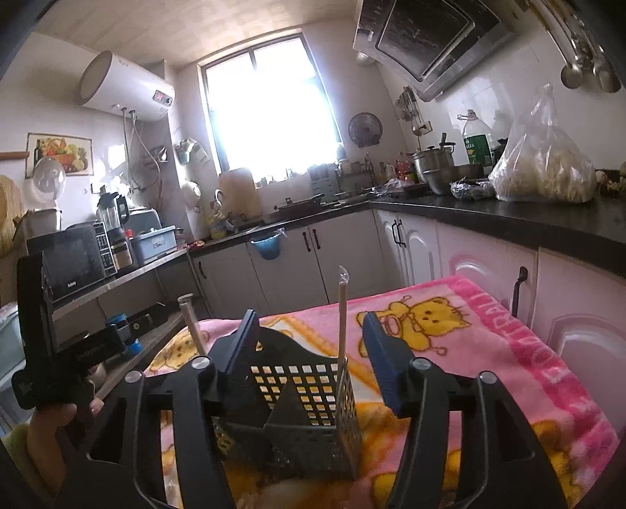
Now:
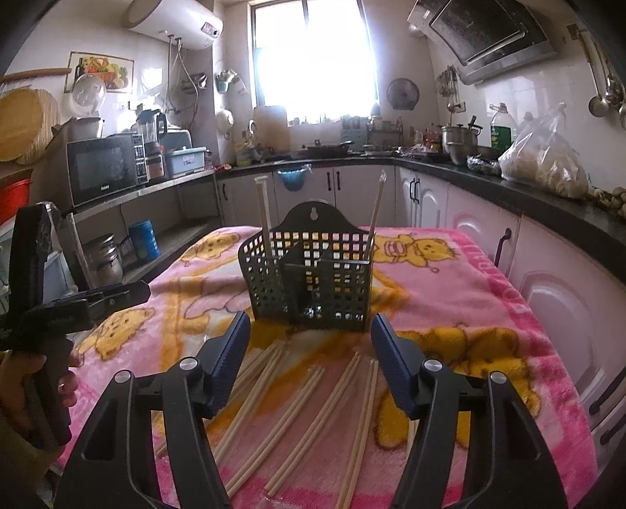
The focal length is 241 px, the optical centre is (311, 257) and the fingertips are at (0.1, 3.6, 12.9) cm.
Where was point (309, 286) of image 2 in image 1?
[271, 439]
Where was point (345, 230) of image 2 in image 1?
[304, 361]
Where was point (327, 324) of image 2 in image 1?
[304, 473]
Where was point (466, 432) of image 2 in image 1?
out of view
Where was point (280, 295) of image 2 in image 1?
[237, 446]
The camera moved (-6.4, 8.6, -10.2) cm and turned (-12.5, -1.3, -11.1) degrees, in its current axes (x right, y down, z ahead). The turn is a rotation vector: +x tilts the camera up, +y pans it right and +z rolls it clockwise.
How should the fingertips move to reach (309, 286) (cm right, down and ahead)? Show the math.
In image 1: (271, 439)
Lens distortion: too large to triangulate
Depth by eye: about 31.8 cm
Right of the camera = (x - centre x) * depth / focal length = (309 - 311) * 31.8 / 241 = -0.3 cm
Down from the camera = (y - centre y) * depth / focal length = (286 - 257) * 31.8 / 241 = 3.8 cm
From the fingertips = (right, down, depth) - fingertips = (-0.3, 3.8, 31.8) - (0.1, 3.6, 12.9) = (-0.4, 0.2, 18.9) cm
Is that point where the fingertips would close? no
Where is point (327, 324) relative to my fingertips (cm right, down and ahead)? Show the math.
In image 1: (304, 473)
Lens distortion: too large to triangulate
Depth by eye: about 32.1 cm
Right of the camera: about 2.1 cm
Down from the camera: about 9.2 cm
From the fingertips = (right, down, depth) - fingertips = (2.1, 9.2, 32.1) - (0.1, 3.6, 12.9) = (2.0, 5.6, 19.2) cm
Is that point where the fingertips would close? no
